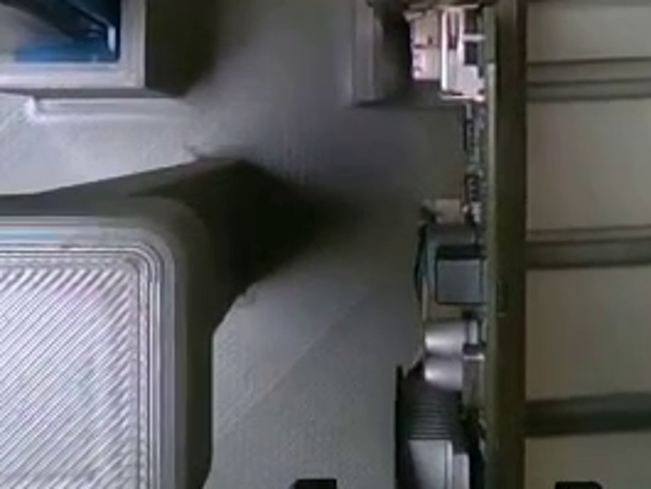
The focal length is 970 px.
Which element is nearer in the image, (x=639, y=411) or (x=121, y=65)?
(x=121, y=65)

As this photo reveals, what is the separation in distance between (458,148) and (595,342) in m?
0.06

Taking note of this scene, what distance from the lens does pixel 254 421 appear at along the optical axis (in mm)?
223

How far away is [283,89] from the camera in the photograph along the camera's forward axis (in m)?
0.22

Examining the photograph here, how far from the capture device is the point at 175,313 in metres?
0.08

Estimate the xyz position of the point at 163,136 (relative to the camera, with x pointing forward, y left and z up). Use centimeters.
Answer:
(21.7, 3.6, 2.4)

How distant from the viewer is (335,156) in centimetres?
21.7

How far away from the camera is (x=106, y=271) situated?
7.9 centimetres

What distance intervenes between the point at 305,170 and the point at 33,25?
0.07 meters

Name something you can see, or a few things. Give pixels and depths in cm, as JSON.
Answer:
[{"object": "grey holder tray", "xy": [227, 126], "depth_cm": 21.7}]

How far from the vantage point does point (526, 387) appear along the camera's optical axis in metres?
0.23

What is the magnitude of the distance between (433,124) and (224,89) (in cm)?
4.8

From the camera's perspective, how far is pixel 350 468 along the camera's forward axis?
22.5cm

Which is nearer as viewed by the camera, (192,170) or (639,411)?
(192,170)

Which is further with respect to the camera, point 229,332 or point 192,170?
point 229,332

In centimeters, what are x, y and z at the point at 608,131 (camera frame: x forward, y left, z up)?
(22.2, -6.6, 2.6)

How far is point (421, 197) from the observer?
0.22 metres

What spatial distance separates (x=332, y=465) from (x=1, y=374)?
0.15 meters
